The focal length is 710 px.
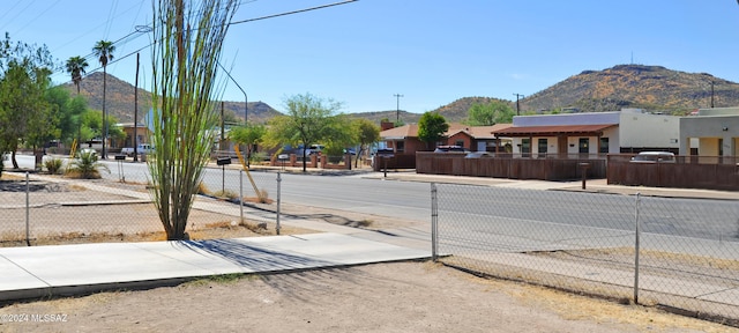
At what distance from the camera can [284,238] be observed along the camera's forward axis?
12.9 metres

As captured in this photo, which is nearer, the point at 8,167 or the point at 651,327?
the point at 651,327

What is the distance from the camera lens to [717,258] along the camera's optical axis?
1175cm

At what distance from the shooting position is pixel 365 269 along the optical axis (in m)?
10.1

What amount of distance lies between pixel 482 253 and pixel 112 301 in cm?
622

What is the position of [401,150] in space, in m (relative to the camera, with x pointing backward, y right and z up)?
(-71.19, 3.17, 1.56)

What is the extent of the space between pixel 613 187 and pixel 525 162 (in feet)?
26.5

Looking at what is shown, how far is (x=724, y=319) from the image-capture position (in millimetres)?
7320

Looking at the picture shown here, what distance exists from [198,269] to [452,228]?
7623 mm

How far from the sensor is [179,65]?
12.7m

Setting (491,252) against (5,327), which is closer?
(5,327)

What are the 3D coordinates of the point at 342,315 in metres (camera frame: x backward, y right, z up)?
(-7.34, -0.28, -1.53)

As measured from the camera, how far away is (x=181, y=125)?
12.8m

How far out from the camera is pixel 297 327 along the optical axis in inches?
269

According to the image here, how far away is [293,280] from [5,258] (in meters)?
4.28

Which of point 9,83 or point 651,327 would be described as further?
point 9,83

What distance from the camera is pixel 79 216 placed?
55.4 feet

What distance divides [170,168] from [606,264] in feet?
24.9

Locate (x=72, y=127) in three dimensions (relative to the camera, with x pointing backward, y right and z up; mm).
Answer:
(-79375, -33133, 4311)

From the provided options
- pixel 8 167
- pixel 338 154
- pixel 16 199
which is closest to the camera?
pixel 16 199

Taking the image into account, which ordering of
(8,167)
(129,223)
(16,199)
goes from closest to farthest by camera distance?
1. (129,223)
2. (16,199)
3. (8,167)

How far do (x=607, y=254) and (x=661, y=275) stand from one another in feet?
6.77

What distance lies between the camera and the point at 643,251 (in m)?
12.4
